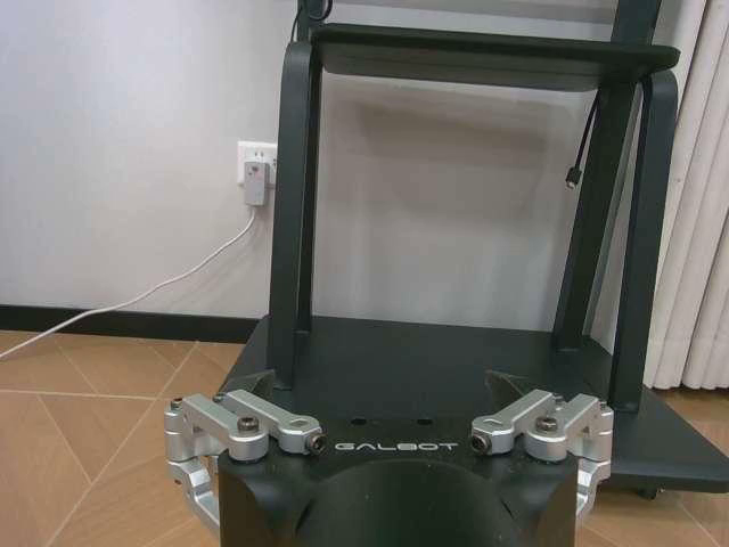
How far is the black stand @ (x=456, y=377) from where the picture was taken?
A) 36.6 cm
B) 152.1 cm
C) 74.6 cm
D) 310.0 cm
C) 74.6 cm
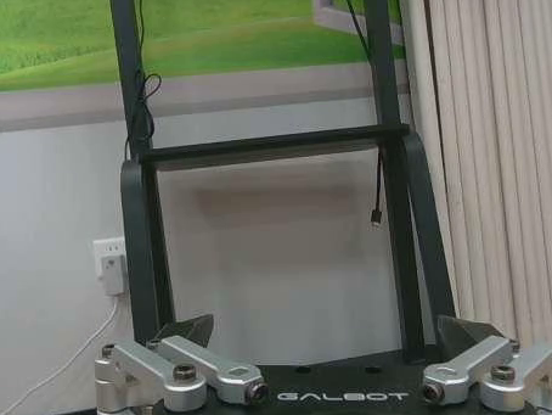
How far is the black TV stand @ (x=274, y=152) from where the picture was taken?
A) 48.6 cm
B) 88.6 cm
B) 88.6 cm
